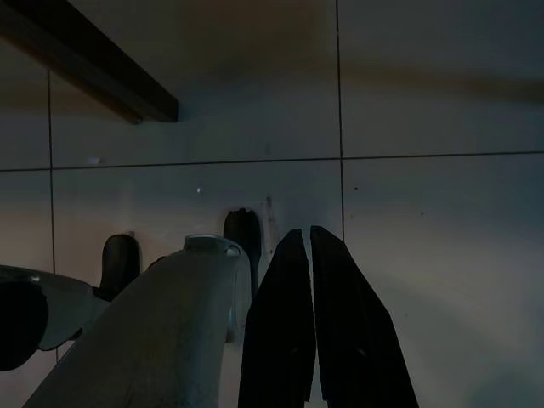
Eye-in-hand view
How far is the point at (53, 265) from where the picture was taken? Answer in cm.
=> Roughly 68.6cm
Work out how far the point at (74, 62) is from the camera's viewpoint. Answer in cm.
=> Roughly 39.1cm
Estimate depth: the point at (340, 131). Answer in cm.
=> Roughly 65.3cm
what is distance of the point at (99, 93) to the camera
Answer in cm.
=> Roughly 55.6cm
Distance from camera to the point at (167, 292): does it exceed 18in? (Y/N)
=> N
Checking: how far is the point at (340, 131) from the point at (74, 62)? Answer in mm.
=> Roughly 445mm
